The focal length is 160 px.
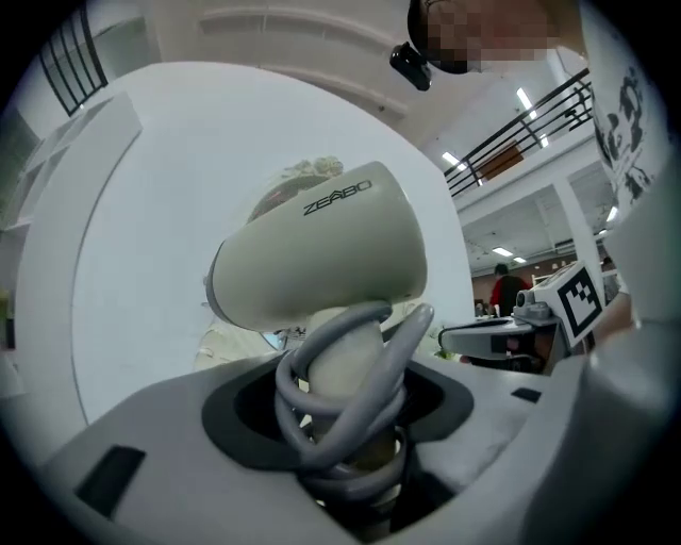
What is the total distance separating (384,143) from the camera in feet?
2.388

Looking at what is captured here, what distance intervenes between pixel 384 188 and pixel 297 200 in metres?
0.055

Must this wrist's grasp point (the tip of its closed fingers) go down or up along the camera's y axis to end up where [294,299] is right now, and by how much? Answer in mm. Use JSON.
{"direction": "up", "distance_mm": 36}

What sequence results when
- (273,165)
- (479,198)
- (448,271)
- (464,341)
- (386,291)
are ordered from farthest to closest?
(479,198)
(448,271)
(273,165)
(464,341)
(386,291)

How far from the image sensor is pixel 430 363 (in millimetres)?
76

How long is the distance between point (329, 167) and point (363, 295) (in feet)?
1.751

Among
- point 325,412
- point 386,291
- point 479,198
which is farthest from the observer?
point 479,198

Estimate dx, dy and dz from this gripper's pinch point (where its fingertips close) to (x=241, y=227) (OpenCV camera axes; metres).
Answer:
(-0.261, -0.167, 0.252)

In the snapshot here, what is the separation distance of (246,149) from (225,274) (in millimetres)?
582

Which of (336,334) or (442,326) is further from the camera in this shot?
(442,326)

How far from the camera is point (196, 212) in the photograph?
0.336 meters

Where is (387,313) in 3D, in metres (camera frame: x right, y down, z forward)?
(0.028, 0.025, 0.092)

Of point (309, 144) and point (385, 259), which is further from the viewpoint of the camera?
point (309, 144)

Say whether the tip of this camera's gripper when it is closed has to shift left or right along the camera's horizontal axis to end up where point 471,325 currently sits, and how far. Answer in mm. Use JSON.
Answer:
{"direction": "right", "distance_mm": 164}

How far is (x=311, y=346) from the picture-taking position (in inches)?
3.25

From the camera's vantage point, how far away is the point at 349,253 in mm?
84

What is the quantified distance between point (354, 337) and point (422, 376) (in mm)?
40

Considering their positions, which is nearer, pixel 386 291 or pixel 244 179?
pixel 386 291

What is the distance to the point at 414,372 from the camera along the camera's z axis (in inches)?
2.78

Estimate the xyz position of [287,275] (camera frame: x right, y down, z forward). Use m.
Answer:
(-0.032, 0.002, 0.093)

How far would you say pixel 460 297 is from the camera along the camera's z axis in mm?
714

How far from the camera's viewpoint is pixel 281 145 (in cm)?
47.5

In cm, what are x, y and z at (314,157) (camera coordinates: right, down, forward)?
(-9.6, -42.0, 50.7)

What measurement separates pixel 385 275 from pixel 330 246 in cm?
3.4

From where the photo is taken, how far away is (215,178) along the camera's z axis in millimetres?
370

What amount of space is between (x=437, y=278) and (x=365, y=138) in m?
0.757

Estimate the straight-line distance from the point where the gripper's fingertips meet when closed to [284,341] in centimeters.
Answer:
33.7
